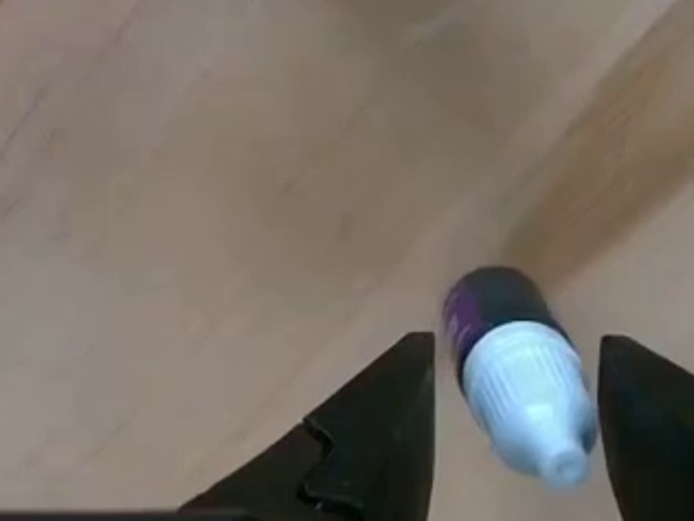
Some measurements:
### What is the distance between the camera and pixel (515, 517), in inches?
5.7 in.

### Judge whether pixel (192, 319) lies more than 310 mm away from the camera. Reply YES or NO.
NO.

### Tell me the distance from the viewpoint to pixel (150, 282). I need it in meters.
0.128 m.

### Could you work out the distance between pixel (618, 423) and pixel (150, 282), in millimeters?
80 mm.

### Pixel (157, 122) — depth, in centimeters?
11.8 cm.

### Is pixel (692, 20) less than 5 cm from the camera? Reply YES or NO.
NO.

